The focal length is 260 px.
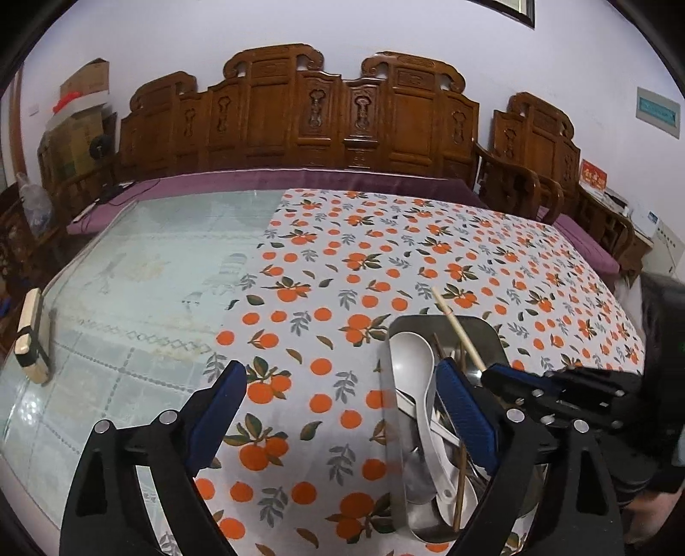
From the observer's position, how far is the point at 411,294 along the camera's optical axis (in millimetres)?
355

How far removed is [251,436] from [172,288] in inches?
10.42

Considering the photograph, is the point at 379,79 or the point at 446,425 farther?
the point at 379,79

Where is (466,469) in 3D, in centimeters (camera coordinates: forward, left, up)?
(16.4, -10.3, -14.9)

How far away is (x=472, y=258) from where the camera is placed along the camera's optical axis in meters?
0.438

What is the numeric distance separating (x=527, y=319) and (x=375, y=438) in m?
0.295

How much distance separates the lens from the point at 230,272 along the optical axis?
0.376 metres

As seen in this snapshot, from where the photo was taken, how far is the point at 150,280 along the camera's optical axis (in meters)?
0.355

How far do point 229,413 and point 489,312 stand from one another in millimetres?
359

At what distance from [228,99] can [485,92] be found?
1330 mm

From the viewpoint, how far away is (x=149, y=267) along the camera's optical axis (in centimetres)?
38.0

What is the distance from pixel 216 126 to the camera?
105.0 centimetres

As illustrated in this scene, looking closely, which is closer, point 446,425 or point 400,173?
point 446,425

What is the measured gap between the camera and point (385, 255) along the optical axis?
42.4 centimetres

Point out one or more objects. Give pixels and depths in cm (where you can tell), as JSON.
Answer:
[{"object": "tray", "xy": [488, 331], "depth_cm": 24.9}, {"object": "small block", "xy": [30, 338]}, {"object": "glass-topped table", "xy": [140, 273]}]

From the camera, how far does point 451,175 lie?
114.3cm

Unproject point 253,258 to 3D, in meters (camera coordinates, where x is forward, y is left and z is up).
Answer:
(0.395, 0.138, 0.050)

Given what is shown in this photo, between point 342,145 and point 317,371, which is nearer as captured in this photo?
point 317,371
